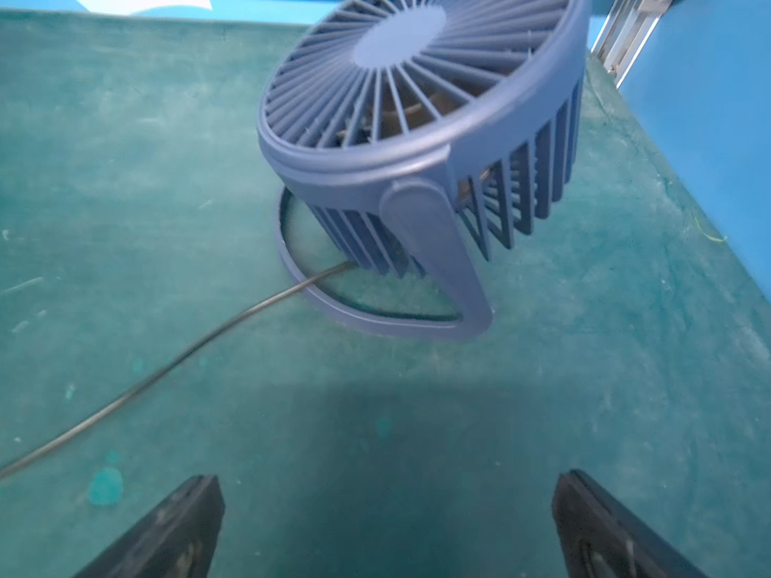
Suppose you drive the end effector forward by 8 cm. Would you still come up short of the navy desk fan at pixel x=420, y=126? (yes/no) no
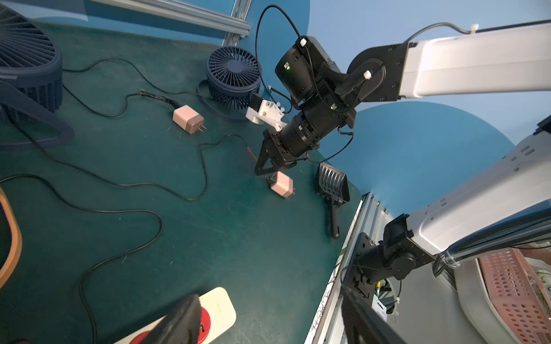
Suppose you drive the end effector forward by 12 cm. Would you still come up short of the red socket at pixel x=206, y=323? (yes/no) no
